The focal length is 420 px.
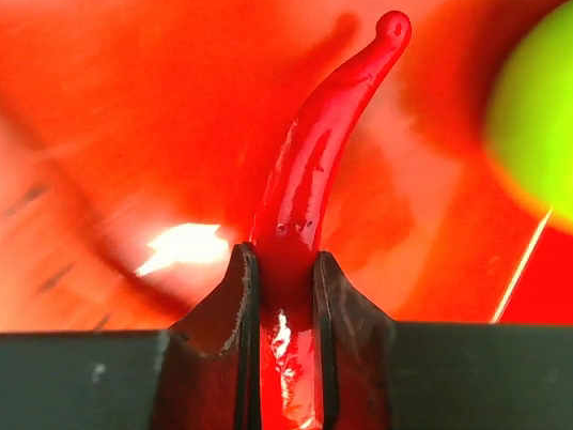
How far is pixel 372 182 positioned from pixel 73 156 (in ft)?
0.361

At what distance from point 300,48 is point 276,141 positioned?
3.3 cm

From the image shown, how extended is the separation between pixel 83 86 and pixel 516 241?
0.198 m

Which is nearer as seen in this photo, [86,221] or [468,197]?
[86,221]

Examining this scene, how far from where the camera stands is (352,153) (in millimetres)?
163

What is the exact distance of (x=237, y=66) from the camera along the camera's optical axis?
0.139m

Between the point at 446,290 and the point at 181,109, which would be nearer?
the point at 181,109

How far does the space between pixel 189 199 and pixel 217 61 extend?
50 mm

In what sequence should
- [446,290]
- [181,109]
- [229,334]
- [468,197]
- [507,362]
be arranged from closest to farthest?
[507,362] < [229,334] < [181,109] < [468,197] < [446,290]

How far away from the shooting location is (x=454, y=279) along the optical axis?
8.04 inches

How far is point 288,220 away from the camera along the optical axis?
0.395ft

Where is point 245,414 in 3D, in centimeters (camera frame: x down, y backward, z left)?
(3.9, -8.2, 0.8)

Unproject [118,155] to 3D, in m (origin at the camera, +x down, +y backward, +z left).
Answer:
(-0.020, -0.143, 0.057)

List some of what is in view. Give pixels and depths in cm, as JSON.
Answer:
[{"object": "glossy red chili pepper", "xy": [325, 135], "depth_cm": 11.7}]

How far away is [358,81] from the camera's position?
0.116m

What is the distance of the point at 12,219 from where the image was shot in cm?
13.1

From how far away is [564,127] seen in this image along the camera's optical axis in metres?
0.133

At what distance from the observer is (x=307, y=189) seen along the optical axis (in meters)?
0.119
